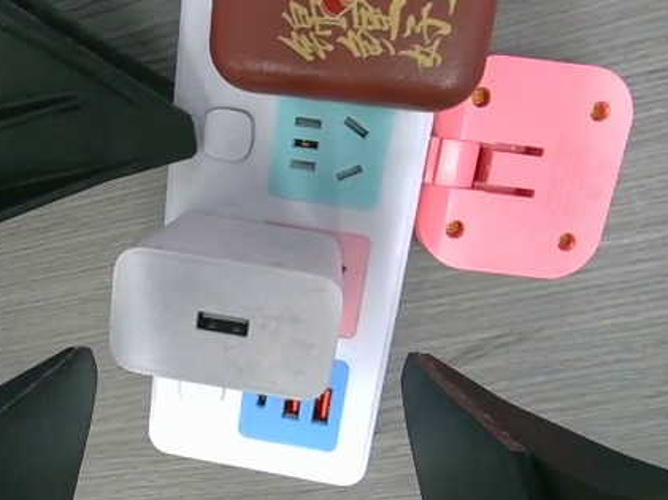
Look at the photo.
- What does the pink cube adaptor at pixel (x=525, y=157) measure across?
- Somewhere near 56 millimeters.
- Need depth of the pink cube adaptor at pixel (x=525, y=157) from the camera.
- 185 millimeters or so.
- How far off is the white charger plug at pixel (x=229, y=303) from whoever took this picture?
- The camera is 143 millimeters from the white charger plug at pixel (x=229, y=303).
